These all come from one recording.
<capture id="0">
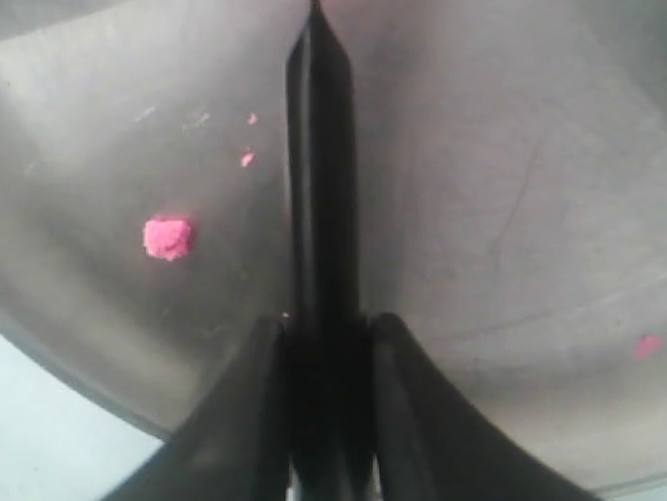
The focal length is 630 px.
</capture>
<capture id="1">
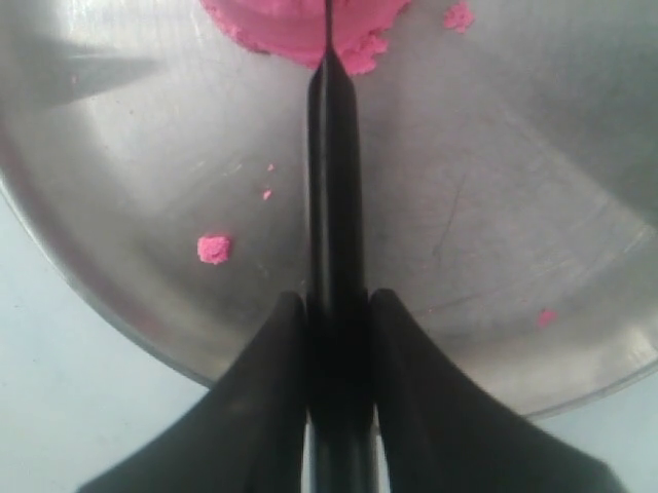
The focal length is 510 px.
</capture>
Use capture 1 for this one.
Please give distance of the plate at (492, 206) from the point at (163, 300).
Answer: About 4.0in.
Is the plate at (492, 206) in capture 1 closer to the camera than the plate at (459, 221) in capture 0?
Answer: No.
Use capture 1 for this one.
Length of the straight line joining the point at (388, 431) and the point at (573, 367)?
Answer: About 4.2in.
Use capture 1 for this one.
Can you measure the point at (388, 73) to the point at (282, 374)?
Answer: About 3.7in.
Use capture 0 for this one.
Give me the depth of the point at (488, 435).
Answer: About 3.1in.
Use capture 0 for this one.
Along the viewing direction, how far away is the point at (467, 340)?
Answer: About 5.3in.
